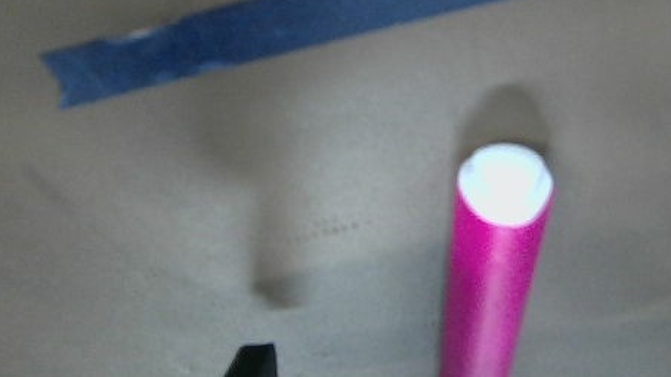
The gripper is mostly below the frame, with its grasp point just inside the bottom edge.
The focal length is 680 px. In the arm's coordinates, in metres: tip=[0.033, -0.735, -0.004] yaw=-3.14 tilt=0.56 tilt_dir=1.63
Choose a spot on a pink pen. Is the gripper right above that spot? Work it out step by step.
Pink pen: at (504, 184)
Going straight down, the gripper lands at: (482, 363)
Gap right in the image ≈ 0.000 m
Gap up in the image ≈ 0.070 m
Image right, in the arm's axes = (cos(yaw), sin(yaw)) = (cos(-3.14), sin(-3.14)) = (-1.000, -0.002)
Image up, in the arm's axes = (-sin(yaw), cos(yaw)) = (0.002, -1.000)
Move = gap right · image right + gap up · image up = 0.000 · (-1.000, -0.002) + 0.070 · (0.002, -1.000) = (0.000, -0.070) m
Target = tip + move = (0.033, -0.735) + (0.000, -0.070) = (0.033, -0.805) m
Distance to move = √(0.000² + (-0.070)²) = 0.070 m
Lined up (within 0.02 m)? 0.070 ≥ 0.02, so no
